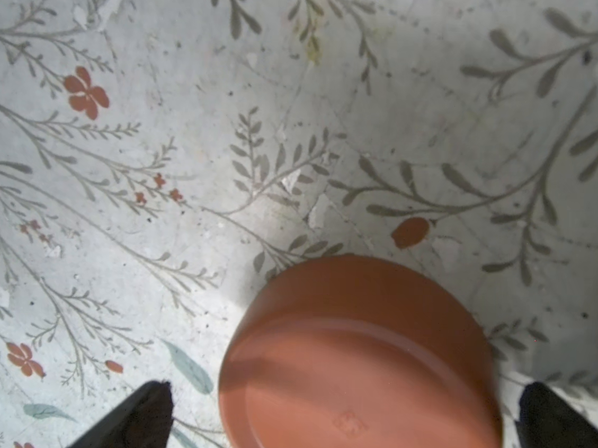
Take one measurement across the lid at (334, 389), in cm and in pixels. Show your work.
Actual span ~ 7.5 cm
Opposite edges: (219, 389), (496, 389)
Span in the image = 496 - 219 = 277 px
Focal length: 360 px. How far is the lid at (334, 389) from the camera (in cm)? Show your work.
Depth = focal length * actual span / span in the image = 360 * 7.5 / 277 = 9.7 cm
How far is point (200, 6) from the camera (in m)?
0.09
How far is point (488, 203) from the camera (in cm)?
9.1
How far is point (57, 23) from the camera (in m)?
0.10
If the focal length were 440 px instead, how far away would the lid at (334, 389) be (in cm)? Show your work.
Depth = focal length * actual span / span in the image = 440 * 7.5 / 277 = 11.9 cm
